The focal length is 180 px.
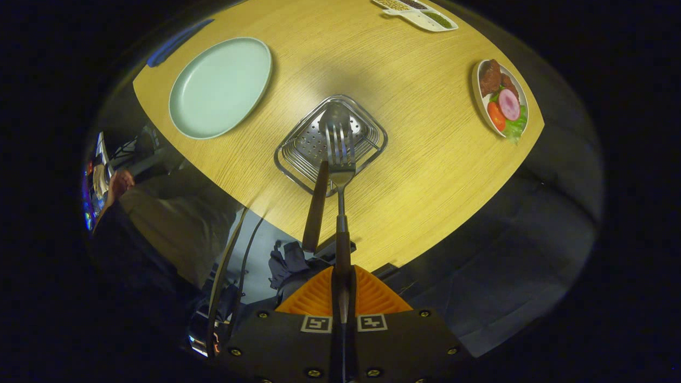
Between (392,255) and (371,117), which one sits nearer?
(371,117)

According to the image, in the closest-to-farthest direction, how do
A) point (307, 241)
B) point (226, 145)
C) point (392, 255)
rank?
point (307, 241)
point (226, 145)
point (392, 255)

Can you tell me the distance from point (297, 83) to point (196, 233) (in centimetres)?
41.1

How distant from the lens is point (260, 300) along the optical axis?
1511mm

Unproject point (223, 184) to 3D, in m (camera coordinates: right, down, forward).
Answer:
(-0.218, -0.018, 0.279)

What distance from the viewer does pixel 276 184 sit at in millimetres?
285

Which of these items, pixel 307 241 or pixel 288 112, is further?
pixel 288 112

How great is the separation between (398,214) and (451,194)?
120 millimetres

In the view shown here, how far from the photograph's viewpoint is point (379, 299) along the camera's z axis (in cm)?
8.5

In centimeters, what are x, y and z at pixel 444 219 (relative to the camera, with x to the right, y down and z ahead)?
(22.3, 6.6, 33.2)

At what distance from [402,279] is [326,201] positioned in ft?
1.203

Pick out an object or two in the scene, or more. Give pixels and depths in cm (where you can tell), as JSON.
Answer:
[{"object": "pale green round plate", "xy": [219, 89], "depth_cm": 19.0}, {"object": "steel fork", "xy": [340, 154]}, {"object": "dark-handled spoon", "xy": [317, 200], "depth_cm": 16.9}, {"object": "wooden table", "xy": [428, 175], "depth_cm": 28.5}, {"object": "square wire cutlery holder", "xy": [368, 130]}]

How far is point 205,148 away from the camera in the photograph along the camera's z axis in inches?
9.58

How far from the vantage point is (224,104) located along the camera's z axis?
0.207 m

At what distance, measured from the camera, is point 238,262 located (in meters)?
1.304

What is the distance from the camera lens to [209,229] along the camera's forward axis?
35.2 cm

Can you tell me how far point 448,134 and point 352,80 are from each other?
0.185m

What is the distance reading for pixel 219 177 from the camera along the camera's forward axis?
27.1 centimetres
